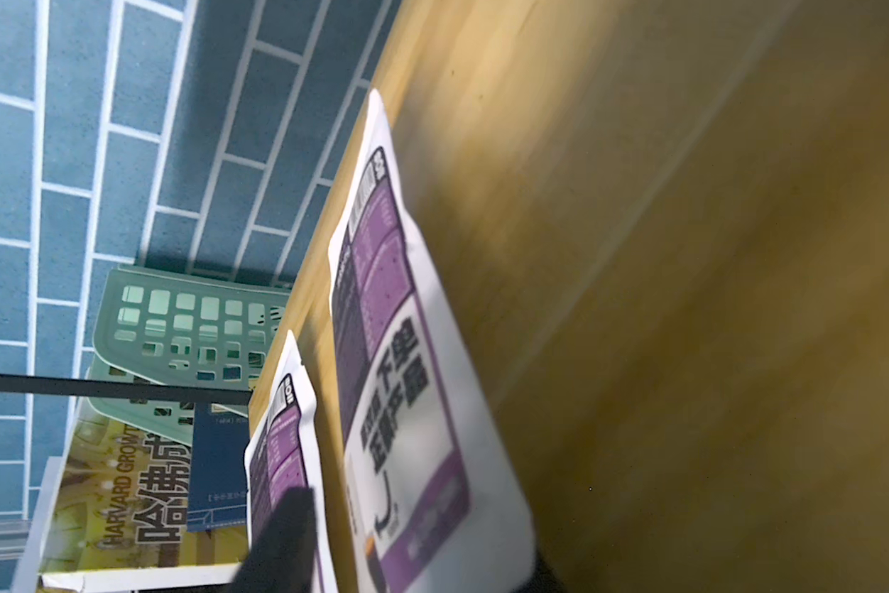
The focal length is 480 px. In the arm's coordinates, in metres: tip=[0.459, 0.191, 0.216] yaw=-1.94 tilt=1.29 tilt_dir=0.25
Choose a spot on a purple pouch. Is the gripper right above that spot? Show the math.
Purple pouch: pixel (395, 401)
Going straight down, the gripper lands at: (378, 500)
Offset right in the picture ≈ 0.006 m
Offset up in the picture ≈ 0.016 m
Picture right, in the arm's axes = (cos(yaw), sin(yaw)) = (cos(-1.94), sin(-1.94)) = (-0.361, -0.933)
Picture up, in the arm's axes = (-sin(yaw), cos(yaw)) = (0.933, -0.361)
Move = offset right × picture right + offset up × picture up = 0.006 × (-0.361, -0.933) + 0.016 × (0.933, -0.361) = (0.013, -0.011) m
New position = tip + move = (0.459, 0.191) + (0.013, -0.011) = (0.472, 0.180) m
Distance to move = √(0.013² + (-0.011)²) = 0.017 m
Lined up (within 0.02 m)? 0.017 < 0.02, so yes
